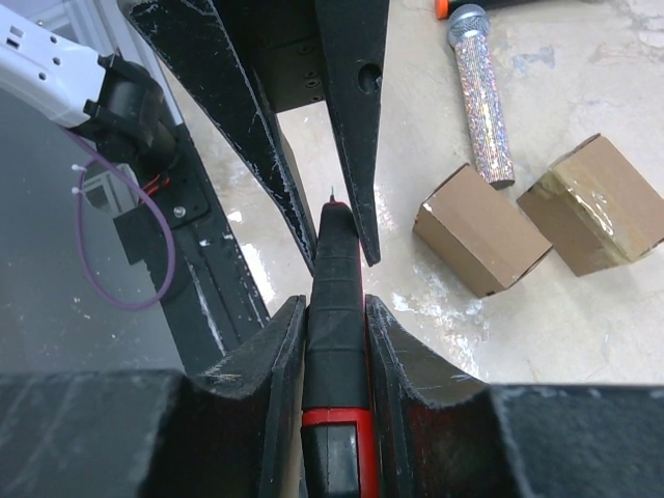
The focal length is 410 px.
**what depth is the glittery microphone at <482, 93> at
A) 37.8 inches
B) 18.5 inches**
B)

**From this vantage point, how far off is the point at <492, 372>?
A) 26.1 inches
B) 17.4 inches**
B)

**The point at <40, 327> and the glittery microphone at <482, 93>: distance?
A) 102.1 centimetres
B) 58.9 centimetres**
B)

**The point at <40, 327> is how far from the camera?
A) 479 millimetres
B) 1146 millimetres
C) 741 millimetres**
A)

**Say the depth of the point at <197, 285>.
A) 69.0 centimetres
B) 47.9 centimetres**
B)

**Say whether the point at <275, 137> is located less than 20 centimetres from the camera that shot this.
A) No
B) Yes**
B)

